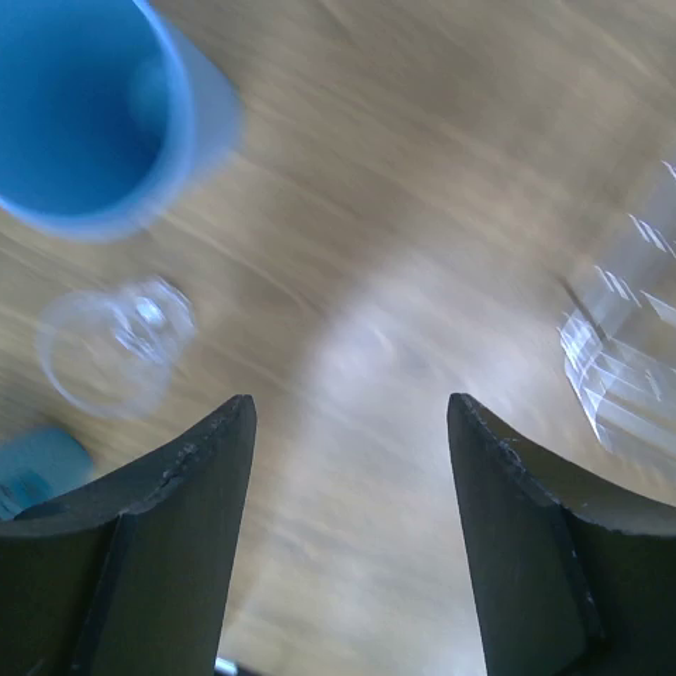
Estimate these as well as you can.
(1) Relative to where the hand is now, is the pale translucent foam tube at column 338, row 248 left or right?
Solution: The camera can't see the pale translucent foam tube from here.
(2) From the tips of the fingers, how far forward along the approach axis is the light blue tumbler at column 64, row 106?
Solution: About 15.0 centimetres.
